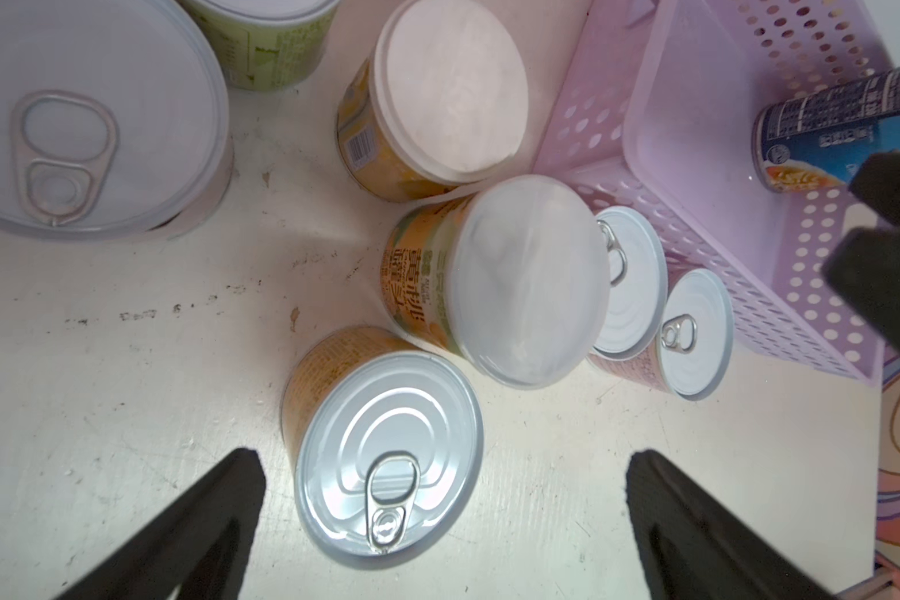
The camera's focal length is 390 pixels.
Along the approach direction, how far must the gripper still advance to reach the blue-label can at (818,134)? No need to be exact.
11 inches
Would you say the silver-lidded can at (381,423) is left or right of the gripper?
left
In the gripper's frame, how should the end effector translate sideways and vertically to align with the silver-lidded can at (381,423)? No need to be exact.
1 inch left, then 1 inch down
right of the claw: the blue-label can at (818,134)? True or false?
true
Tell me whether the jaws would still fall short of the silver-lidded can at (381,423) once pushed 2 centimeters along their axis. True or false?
true
